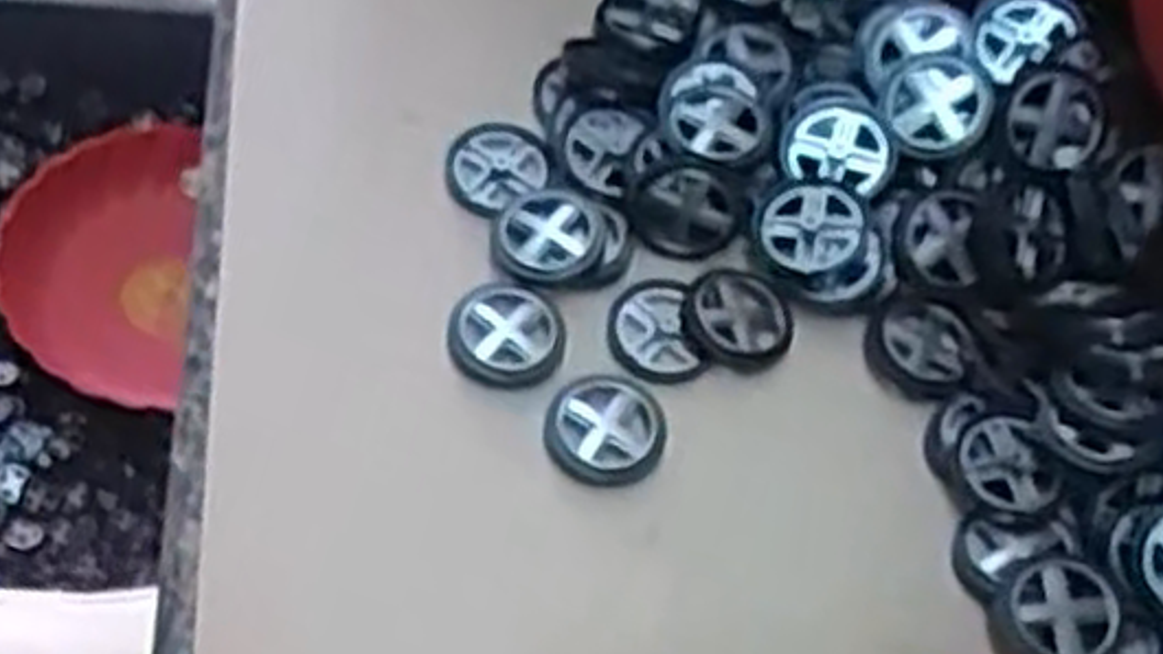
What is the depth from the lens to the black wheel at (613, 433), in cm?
36.6
